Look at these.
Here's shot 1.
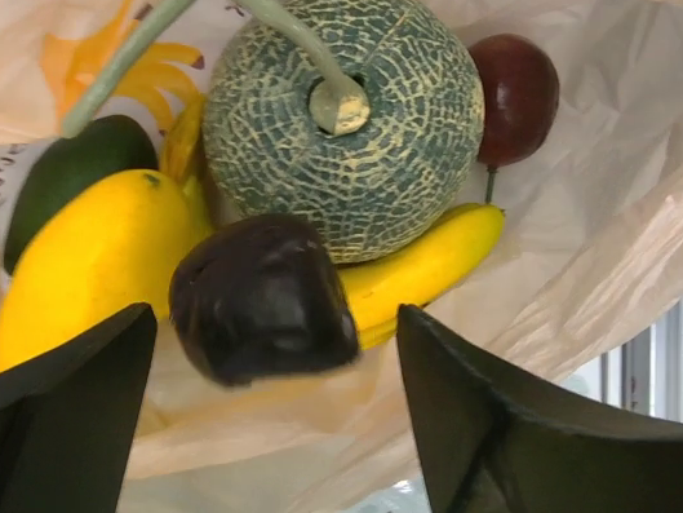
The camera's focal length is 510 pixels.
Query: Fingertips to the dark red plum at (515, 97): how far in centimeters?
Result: About 16.3 centimetres.
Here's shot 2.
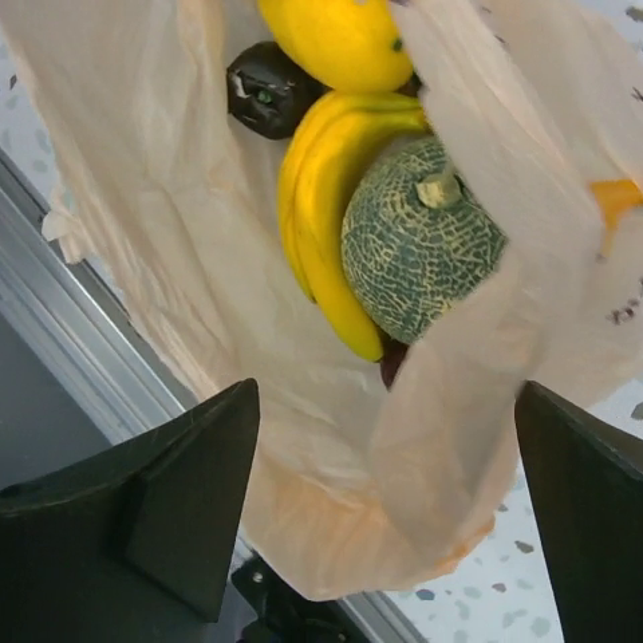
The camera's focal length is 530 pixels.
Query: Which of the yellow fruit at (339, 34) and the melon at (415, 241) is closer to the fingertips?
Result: The melon.
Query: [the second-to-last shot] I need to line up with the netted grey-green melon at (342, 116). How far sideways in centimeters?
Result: 2.3 centimetres right.
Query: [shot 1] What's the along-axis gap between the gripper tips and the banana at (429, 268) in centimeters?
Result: About 5.2 centimetres.
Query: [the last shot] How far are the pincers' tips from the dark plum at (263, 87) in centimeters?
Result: About 23.4 centimetres.
